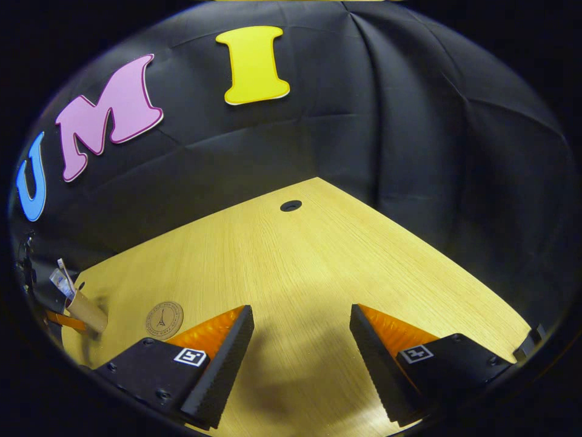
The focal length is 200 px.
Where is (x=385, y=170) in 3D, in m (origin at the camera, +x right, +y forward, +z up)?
(0.257, 0.475, 0.149)

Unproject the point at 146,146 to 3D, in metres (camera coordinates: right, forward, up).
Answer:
(-0.349, 0.343, 0.200)

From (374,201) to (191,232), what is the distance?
1.779 ft

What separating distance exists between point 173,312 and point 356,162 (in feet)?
1.968

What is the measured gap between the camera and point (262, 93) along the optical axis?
1.240 ft

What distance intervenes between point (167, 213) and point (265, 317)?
45.3 centimetres

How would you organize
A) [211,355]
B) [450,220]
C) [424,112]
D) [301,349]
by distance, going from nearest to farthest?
[211,355] < [301,349] < [424,112] < [450,220]

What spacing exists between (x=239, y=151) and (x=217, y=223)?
21.5 cm

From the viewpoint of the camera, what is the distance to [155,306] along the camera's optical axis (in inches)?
9.81

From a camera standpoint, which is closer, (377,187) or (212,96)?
(212,96)

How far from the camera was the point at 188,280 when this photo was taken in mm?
302

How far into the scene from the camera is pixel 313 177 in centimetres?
58.3

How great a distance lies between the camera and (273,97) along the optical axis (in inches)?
15.46

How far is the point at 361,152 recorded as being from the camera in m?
0.512

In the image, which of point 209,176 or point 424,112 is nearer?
point 424,112

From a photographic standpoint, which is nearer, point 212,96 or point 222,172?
point 212,96

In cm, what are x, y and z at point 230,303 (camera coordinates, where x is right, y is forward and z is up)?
(-8.4, 23.9, -13.3)

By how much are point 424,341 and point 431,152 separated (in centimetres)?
47.5

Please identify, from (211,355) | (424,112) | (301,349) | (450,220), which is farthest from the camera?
(450,220)

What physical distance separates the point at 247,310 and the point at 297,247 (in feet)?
0.625

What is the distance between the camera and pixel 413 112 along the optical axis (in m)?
0.325

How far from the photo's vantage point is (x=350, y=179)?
0.567m

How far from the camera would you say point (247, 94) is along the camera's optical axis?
368 mm
